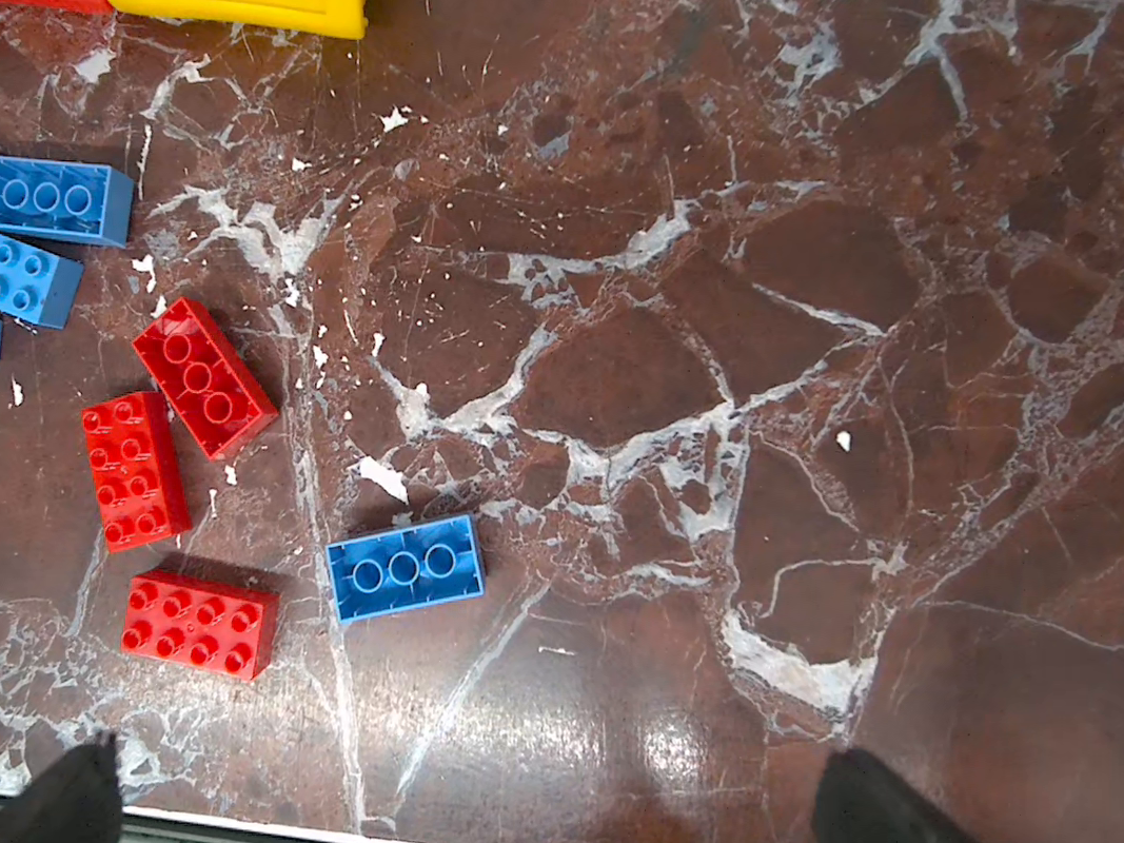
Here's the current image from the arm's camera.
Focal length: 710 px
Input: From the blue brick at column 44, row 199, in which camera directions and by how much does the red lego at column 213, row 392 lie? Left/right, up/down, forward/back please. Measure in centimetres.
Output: right: 8.7, down: 8.6 and back: 1.9
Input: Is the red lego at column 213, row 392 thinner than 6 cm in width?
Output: Yes.
